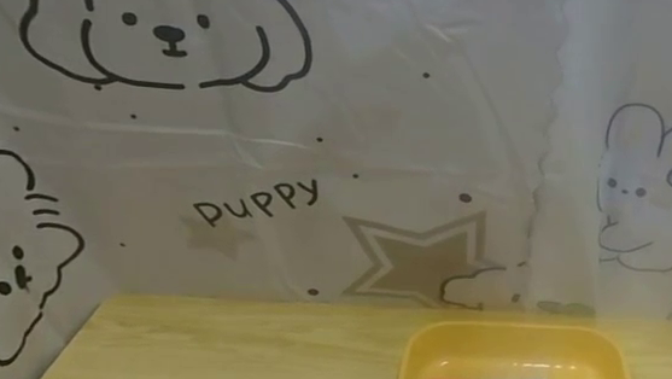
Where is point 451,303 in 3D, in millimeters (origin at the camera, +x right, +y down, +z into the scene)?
(147, 165, 772)

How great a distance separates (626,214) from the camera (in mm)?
633

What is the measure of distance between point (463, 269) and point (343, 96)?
0.283 metres

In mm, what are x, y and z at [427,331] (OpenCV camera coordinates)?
(98, 175, 660)

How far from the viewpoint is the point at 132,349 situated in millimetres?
806

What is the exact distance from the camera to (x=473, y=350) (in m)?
0.661

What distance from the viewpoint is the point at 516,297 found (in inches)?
29.01

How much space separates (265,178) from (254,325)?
0.799 feet

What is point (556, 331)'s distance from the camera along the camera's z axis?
652mm

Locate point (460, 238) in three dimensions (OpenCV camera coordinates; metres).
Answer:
(0.140, 0.062, 0.683)

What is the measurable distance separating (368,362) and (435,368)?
10.6 cm

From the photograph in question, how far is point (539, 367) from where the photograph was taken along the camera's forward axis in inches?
25.71

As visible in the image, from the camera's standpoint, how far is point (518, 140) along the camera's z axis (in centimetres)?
56.9

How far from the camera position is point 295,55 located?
22.52 inches

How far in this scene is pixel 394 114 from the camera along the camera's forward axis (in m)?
0.595
